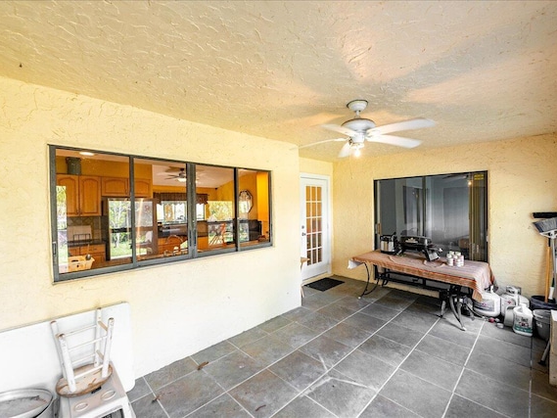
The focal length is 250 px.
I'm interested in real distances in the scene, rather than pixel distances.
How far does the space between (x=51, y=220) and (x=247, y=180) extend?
1.93 m

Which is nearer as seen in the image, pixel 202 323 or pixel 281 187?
pixel 202 323

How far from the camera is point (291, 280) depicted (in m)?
3.54

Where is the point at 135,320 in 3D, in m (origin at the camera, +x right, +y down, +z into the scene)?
(-1.25, 0.97, 2.17)

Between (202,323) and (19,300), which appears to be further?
(202,323)

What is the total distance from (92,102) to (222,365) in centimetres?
253

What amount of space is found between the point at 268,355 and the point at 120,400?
133cm

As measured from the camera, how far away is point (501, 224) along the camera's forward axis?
336 cm

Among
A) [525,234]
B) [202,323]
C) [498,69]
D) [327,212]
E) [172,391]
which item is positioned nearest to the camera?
[498,69]

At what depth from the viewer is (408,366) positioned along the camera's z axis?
2306 mm

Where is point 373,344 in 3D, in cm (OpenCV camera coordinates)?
(101, 144, 267)

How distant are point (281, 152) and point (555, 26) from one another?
254 cm

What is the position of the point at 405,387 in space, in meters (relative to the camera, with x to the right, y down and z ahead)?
(1.04, 1.46, 2.05)

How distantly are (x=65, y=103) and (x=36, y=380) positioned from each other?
1945 millimetres

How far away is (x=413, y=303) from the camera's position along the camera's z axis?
12.2 feet

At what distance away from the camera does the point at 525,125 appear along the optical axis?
2731 mm

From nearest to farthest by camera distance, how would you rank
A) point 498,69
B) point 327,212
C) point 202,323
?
point 498,69 → point 202,323 → point 327,212

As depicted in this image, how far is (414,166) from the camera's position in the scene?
4056 mm

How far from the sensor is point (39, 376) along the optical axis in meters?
1.69

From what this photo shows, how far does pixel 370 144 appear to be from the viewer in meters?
3.53

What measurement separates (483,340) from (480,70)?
2724 millimetres

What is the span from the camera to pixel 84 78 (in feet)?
5.41

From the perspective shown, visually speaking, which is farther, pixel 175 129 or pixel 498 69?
pixel 175 129
